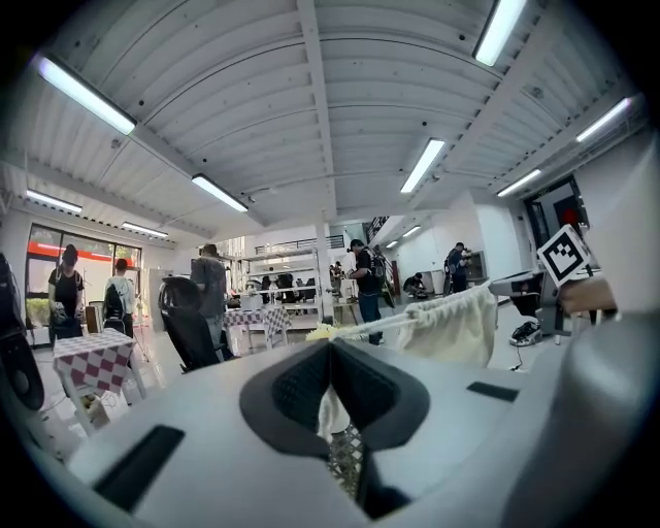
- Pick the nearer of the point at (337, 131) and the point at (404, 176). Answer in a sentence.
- In the depth comparison of the point at (337, 131) and the point at (404, 176), the closer one is the point at (337, 131).
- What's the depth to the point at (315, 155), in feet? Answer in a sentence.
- Relative to the camera, the point at (315, 155) sits at a depth of 6.6 feet.
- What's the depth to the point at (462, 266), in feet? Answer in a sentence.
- In this image, the depth of the point at (462, 266) is roughly 9.4 feet.
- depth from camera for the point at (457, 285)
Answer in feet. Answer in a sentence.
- The point at (457, 285) appears at a camera distance of 9.7 feet.
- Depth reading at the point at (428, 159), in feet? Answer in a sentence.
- In this image, the depth of the point at (428, 159) is roughly 5.3 feet.
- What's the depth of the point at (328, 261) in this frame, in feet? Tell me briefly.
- The depth of the point at (328, 261) is 12.6 feet.
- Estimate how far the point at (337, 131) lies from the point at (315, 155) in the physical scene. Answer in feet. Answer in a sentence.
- Between the point at (315, 155) and the point at (337, 131), the distance is 1.6 feet.
